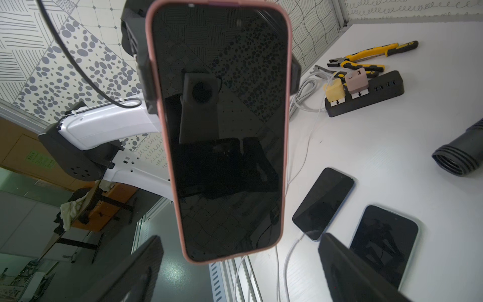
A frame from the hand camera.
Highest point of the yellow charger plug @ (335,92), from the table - 3.0 inches.
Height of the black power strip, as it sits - 1.3 inches.
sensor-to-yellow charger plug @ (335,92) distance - 17.2 inches.
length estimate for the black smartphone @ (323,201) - 5.7 inches.
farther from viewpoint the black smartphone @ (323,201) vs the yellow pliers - The yellow pliers.
